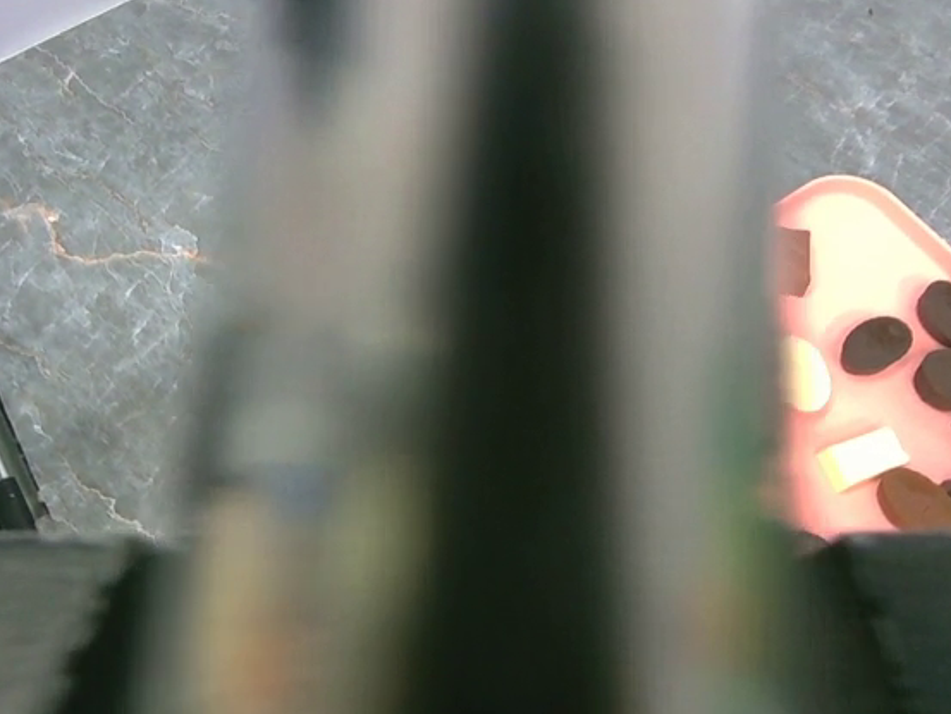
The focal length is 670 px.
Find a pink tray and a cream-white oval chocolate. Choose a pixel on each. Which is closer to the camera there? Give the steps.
Pink tray: pixel (876, 255), depth ≈ 37.0 cm
Cream-white oval chocolate: pixel (803, 363), depth ≈ 33.0 cm
Comparison: 33.0 < 37.0
Answer: cream-white oval chocolate
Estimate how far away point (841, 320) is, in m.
0.355
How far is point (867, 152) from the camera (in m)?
0.406
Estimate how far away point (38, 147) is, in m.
0.426
